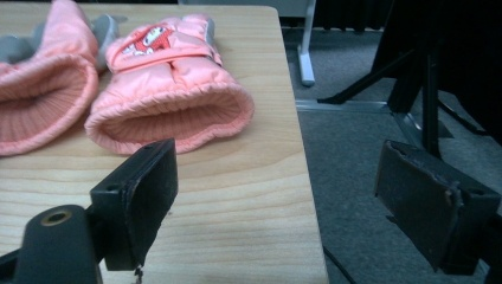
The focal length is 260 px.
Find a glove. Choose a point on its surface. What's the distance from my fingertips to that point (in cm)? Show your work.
Where the fingertips would meet: at (270, 156), depth ≈ 11.2 cm
Glove: at (172, 97), depth ≈ 14.2 cm
Ahead = object depth - fingertip depth = 14.2 - 11.2 = 3.0 cm
Right of the fingertips ≈ -5.2 cm
Down from the fingertips ≈ -3.1 cm
Total distance = √(ahead² + right² + down²) = √(3.0² + (-5.2)² + (-3.1)²) = 6.8 cm
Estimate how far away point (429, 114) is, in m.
1.012
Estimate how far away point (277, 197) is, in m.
0.149
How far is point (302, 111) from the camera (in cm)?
120.8
